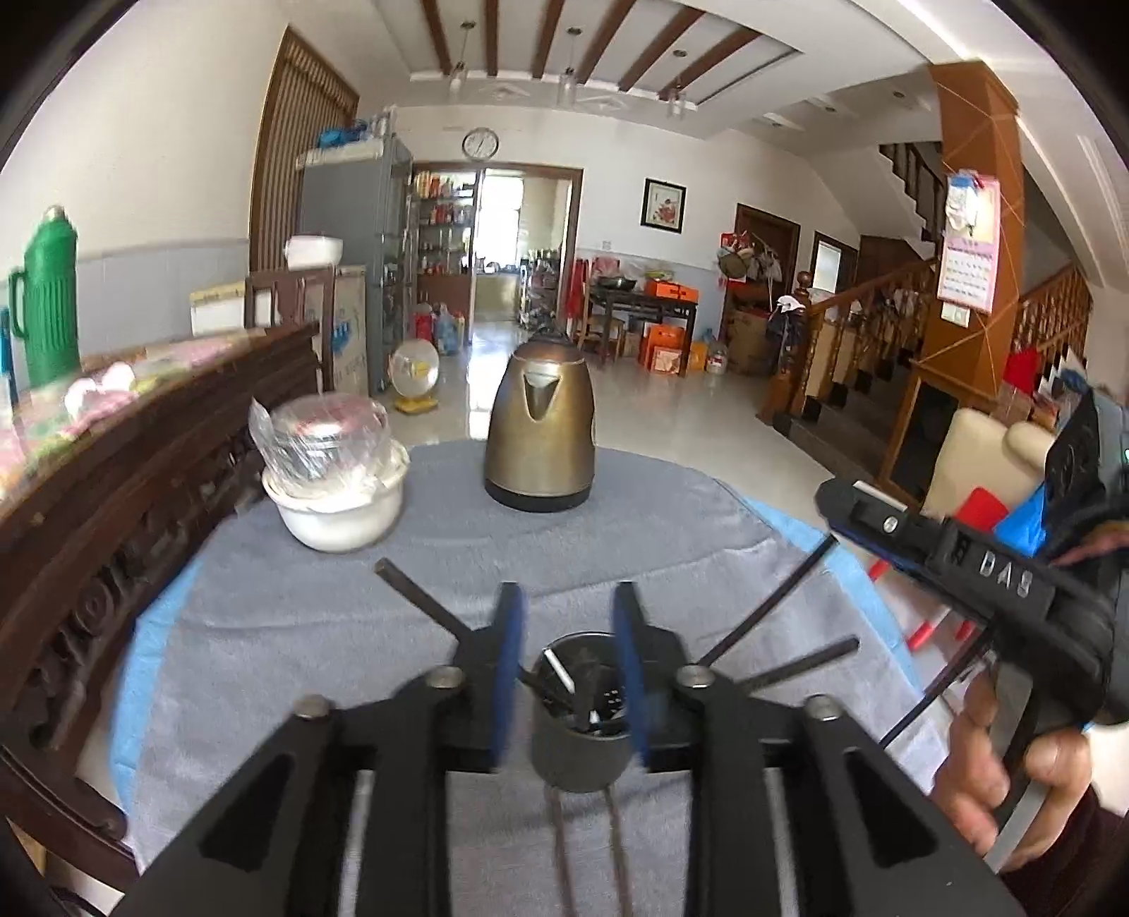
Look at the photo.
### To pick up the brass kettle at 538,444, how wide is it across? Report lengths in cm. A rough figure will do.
13cm

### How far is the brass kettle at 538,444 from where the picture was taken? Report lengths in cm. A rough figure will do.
53cm

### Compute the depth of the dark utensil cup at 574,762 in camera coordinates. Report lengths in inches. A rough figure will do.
9in

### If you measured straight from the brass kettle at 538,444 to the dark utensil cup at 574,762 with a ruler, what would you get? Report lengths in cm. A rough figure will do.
38cm

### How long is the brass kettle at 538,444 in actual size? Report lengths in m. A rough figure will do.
0.23m

